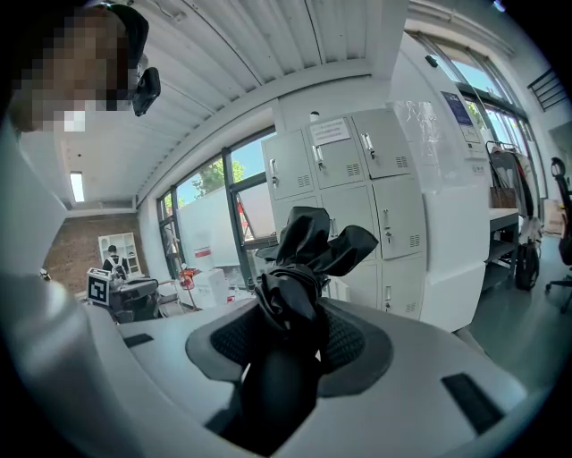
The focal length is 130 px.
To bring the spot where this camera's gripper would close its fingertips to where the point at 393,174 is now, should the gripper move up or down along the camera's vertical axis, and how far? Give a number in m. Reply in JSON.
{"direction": "up", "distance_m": 0.373}

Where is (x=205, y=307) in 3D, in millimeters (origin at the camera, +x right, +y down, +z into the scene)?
(-1105, 1041, 1518)

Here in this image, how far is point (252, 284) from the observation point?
6.229ft

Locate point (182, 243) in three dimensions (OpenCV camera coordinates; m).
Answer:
(-2.345, 0.301, 2.597)

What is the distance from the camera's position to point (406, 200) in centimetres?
61.5

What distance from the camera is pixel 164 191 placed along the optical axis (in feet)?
8.680

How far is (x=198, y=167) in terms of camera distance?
2.167 m

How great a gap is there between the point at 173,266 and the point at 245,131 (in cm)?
369.7

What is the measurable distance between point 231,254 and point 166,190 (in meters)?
2.564

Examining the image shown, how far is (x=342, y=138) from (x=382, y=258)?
76.2 centimetres

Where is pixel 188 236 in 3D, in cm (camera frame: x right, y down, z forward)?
(-210.8, 13.2, 250.9)

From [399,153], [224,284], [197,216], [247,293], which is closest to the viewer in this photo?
[399,153]

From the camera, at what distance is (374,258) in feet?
2.337

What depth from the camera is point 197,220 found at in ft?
7.700

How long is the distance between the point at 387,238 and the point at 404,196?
265mm

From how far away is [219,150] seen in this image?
1918 millimetres

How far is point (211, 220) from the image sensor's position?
7.189 ft

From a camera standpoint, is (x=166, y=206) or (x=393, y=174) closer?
(x=393, y=174)

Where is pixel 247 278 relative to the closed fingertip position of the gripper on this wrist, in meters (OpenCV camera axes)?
(-0.602, 0.690, 1.858)

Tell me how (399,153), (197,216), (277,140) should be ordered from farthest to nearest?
1. (197,216)
2. (277,140)
3. (399,153)

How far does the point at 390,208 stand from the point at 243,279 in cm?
199.6

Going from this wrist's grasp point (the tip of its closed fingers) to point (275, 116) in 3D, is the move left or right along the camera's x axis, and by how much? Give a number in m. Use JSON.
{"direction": "left", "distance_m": 0.121}

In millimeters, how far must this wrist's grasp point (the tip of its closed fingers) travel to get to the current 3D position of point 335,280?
665

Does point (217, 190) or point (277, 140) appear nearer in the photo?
point (277, 140)

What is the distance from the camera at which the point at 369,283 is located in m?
0.732

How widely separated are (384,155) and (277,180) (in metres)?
0.686

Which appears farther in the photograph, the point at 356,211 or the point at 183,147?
the point at 183,147
